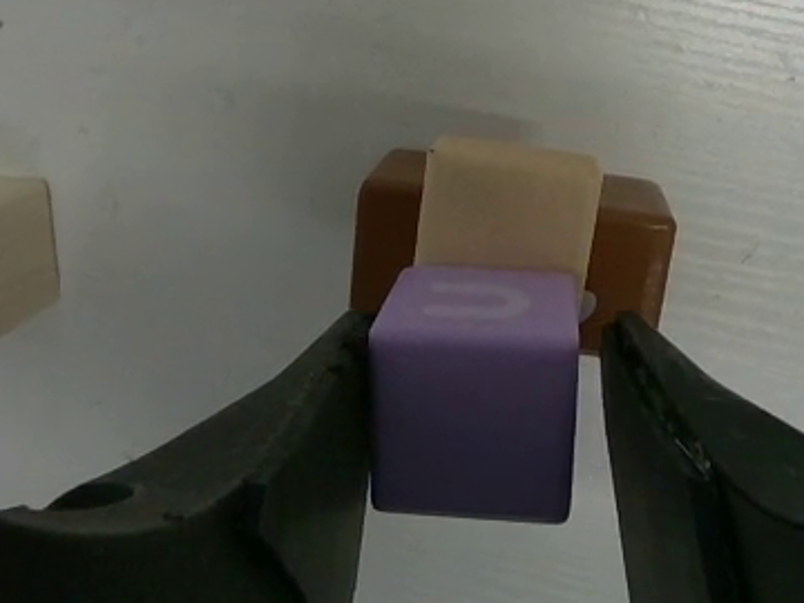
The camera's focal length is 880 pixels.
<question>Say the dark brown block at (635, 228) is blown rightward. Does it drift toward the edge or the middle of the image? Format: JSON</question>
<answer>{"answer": "the edge"}</answer>
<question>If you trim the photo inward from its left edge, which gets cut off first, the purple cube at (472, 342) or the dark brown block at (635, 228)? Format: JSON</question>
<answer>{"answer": "the purple cube"}</answer>
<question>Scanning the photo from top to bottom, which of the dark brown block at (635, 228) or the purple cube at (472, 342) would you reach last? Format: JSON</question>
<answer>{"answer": "the purple cube"}</answer>
